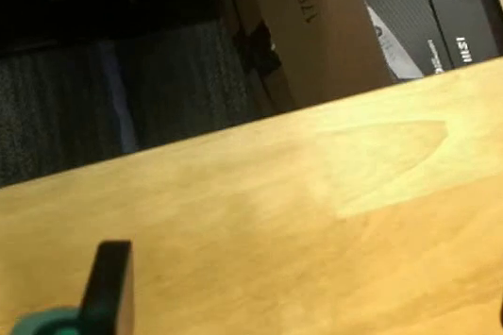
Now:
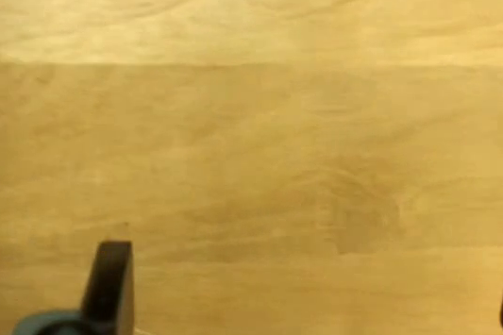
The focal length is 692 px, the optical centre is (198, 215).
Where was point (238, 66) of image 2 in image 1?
[471, 183]
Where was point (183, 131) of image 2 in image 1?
[447, 231]
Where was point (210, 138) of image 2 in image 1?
[463, 231]
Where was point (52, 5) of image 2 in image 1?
[360, 176]
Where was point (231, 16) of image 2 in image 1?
[462, 152]
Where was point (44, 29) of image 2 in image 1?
[359, 192]
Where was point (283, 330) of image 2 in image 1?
out of view
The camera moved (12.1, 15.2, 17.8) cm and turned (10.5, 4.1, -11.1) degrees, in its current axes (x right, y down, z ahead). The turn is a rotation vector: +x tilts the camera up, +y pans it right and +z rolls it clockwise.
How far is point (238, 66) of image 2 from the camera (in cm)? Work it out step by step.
Same point in image 1: (471, 183)
Lens distortion: small
With the camera's turn undone = (471, 183) rotated by (-10.5, -4.1, 11.1) degrees = (408, 357)
Shift in y = 357 - 66 = 291 px
Pixels from centre = 357 - 215 = 142 px
Depth = (focal length * move down - pixels from centre * move ahead) / shift = (692 * 15.2 - 142 * 17.8) / 291 = (10518.4 - 2527.6) / 291 = 7990.8 / 291 = 27.5 cm
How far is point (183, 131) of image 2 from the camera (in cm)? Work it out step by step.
Same point in image 1: (447, 231)
Lens distortion: small
With the camera's turn undone = (447, 231) rotated by (-10.5, -4.1, 11.1) degrees = (378, 401)
Shift in y = 401 - 131 = 270 px
Pixels from centre = 401 - 215 = 186 px
Depth = (focal length * move down - pixels from centre * move ahead) / shift = (692 * 15.2 - 186 * 17.8) / 270 = (10518.4 - 3310.8) / 270 = 7207.6 / 270 = 26.7 cm
